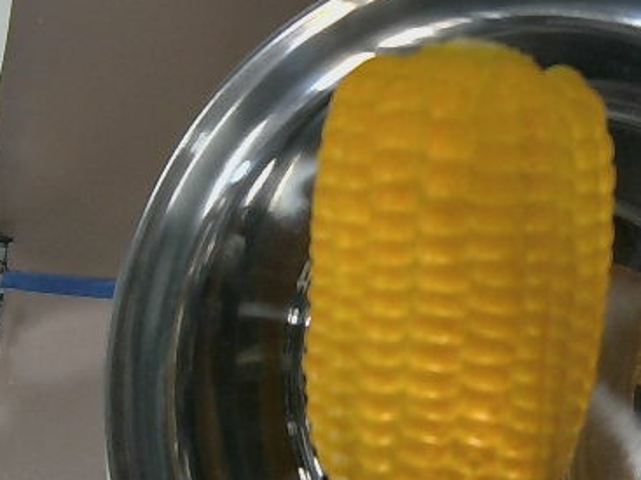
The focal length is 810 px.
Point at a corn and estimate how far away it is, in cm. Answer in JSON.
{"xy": [461, 252], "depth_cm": 12.9}
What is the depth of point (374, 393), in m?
0.134
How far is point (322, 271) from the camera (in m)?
0.139
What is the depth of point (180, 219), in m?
0.267
